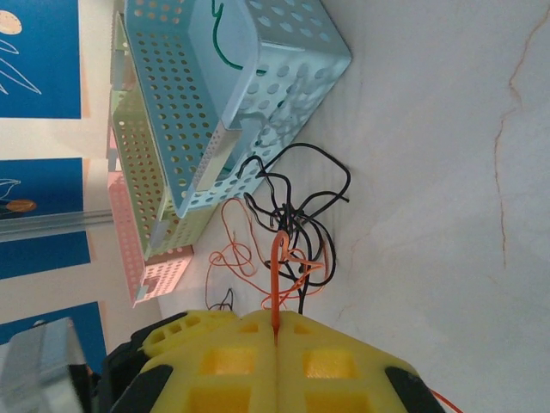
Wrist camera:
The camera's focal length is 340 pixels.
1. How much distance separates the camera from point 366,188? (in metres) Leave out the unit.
0.232
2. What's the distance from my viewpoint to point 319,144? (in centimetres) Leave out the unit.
26.7
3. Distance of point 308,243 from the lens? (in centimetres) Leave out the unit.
28.3
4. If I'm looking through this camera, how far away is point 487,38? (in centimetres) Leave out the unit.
15.8
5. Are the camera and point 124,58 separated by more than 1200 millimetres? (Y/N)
N.
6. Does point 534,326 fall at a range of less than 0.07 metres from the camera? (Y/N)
N.
